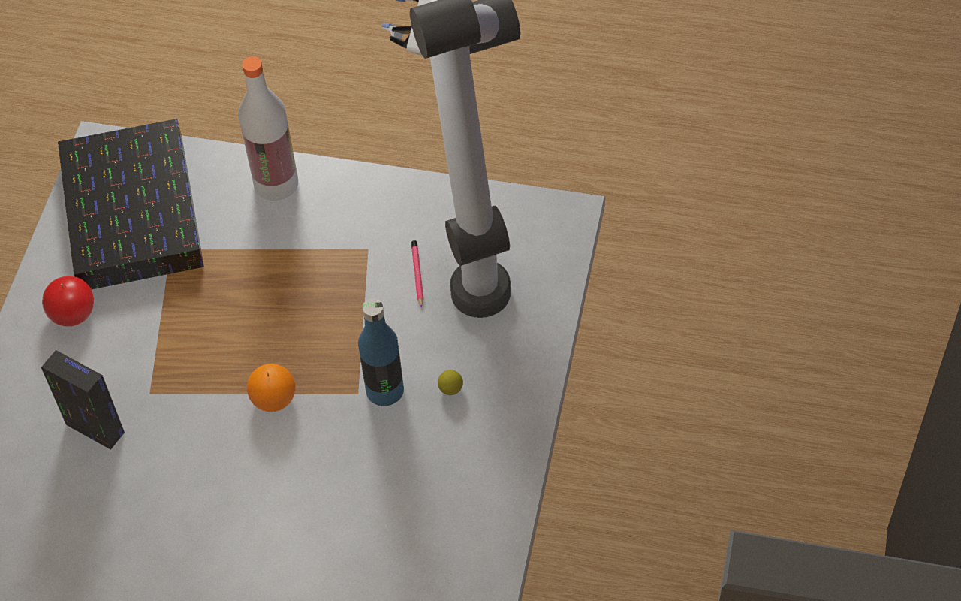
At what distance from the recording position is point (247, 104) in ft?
9.537

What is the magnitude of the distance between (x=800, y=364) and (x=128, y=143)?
139.2cm

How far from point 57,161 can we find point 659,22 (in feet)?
4.502

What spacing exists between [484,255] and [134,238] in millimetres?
595

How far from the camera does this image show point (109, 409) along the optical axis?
275.6 centimetres

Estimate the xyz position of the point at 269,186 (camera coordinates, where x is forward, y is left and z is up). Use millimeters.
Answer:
(3045, 351, 189)

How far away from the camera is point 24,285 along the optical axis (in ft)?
9.829

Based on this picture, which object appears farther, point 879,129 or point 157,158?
point 879,129

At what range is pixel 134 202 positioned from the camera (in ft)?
9.911

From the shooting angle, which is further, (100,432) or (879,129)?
(879,129)

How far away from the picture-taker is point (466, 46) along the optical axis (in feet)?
8.402

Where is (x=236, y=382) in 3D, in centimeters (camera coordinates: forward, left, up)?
(287.6, 38.4, -12.9)

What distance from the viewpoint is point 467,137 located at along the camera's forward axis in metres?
2.660

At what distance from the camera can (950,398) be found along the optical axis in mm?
2733

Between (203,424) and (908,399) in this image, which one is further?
(908,399)

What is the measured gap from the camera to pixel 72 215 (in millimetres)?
3009

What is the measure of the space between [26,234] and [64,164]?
2.756ft

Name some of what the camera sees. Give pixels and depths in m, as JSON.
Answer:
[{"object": "pencil", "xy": [417, 272], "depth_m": 2.972}]
